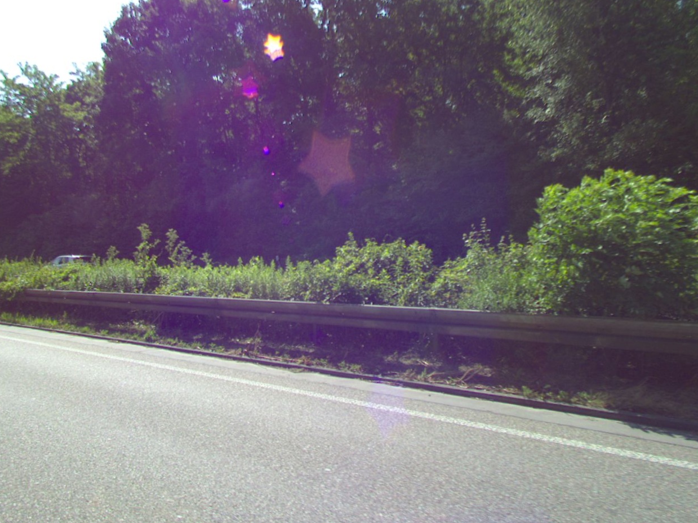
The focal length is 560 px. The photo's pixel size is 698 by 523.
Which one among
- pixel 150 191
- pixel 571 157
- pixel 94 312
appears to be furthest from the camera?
pixel 150 191

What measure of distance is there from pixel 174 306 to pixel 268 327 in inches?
77.0

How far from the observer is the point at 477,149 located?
24874 mm

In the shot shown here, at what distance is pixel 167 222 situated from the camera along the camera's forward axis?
119 feet

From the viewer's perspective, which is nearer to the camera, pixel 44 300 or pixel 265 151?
pixel 44 300

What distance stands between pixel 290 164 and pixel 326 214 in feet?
15.4

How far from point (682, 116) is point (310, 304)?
70.3ft

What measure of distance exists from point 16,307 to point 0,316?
111 cm

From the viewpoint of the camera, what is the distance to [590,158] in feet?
70.7

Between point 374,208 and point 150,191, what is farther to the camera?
point 150,191

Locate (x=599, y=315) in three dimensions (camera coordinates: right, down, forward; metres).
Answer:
(2.60, 0.55, 6.20)

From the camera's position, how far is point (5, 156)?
56.3 m

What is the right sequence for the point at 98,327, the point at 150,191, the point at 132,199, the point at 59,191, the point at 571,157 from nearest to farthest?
the point at 98,327 < the point at 571,157 < the point at 150,191 < the point at 132,199 < the point at 59,191

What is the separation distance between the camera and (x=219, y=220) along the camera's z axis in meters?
34.6

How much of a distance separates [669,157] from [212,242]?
953 inches

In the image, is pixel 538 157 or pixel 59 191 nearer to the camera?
pixel 538 157

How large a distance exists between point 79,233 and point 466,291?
43.1 m

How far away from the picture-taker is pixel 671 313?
18.5ft

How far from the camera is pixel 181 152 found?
37267 mm

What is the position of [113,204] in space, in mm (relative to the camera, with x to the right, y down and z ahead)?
(-20036, -4753, 45995)

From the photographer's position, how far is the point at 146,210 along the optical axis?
136 ft

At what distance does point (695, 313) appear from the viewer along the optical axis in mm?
5531

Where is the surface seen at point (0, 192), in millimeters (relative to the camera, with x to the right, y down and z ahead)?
(-35667, -6830, 54207)
